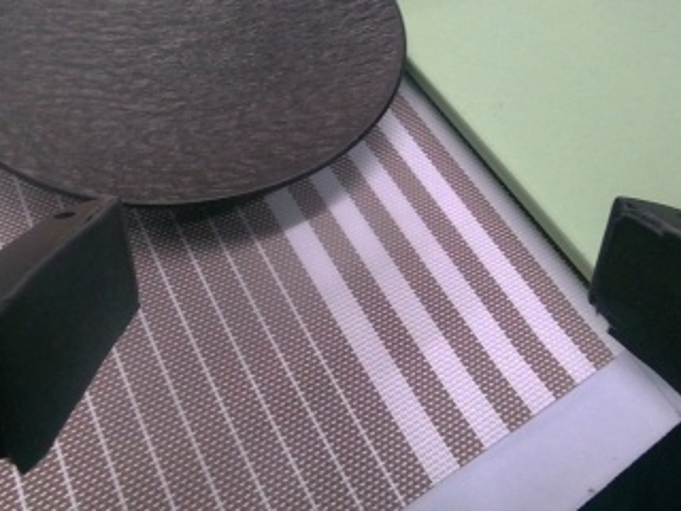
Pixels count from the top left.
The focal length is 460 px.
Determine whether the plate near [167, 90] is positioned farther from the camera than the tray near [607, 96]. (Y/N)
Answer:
N
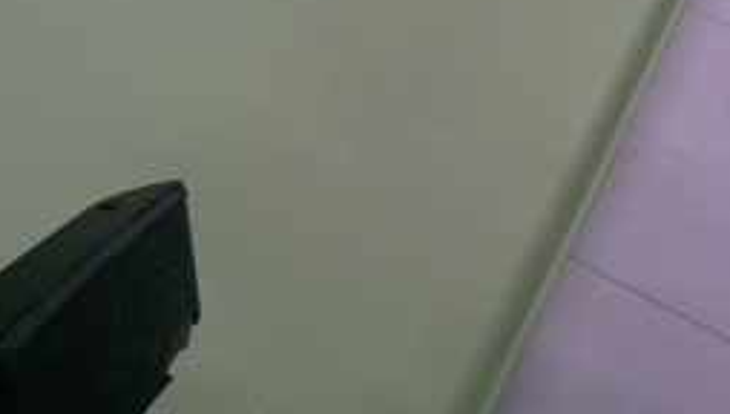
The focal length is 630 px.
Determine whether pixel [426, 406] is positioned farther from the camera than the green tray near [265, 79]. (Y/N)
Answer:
N
